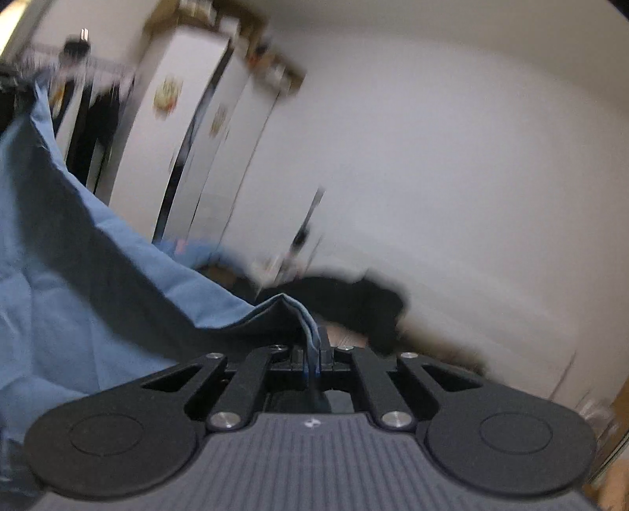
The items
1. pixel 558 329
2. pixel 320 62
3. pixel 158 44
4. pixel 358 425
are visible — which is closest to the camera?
pixel 358 425

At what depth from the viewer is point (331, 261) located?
1.967 metres

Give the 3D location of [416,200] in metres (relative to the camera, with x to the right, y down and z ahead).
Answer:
(0.625, -0.401, 1.666)

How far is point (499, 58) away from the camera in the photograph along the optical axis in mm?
1301

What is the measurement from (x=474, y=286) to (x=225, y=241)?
1.994 meters

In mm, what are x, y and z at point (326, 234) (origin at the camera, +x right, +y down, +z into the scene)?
(92, -224, 2000)

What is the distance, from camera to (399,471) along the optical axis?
0.144ft

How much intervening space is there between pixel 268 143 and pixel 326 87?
67.1cm

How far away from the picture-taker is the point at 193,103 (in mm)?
1537

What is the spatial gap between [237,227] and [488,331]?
2.039m

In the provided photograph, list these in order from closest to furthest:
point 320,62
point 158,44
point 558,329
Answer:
point 558,329, point 158,44, point 320,62

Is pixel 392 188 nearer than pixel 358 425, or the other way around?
pixel 358 425

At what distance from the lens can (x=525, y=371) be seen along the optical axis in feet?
4.089

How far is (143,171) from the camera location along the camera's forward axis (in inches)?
62.12

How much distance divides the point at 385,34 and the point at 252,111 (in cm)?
124.9

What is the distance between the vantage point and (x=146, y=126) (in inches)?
58.22

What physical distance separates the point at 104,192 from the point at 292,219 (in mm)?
1410

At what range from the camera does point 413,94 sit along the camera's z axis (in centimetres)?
165.7

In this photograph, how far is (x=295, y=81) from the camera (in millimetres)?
2099

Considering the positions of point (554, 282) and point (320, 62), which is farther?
point (320, 62)

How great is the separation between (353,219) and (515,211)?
3.368ft

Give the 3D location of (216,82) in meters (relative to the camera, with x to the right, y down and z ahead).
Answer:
(-0.628, -1.208, 1.584)

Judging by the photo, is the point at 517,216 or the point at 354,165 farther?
the point at 354,165
